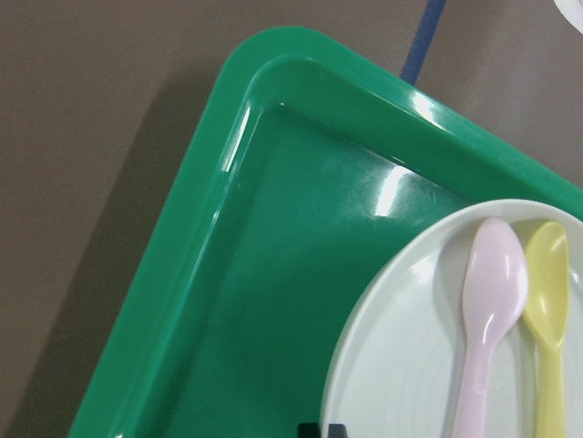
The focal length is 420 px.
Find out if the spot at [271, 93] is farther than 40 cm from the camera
No
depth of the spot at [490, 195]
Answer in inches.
9.1 in
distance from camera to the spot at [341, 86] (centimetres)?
18.2 cm
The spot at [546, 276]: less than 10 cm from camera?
No
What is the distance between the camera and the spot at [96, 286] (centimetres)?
17.0 cm
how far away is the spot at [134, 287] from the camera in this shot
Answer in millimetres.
147 mm
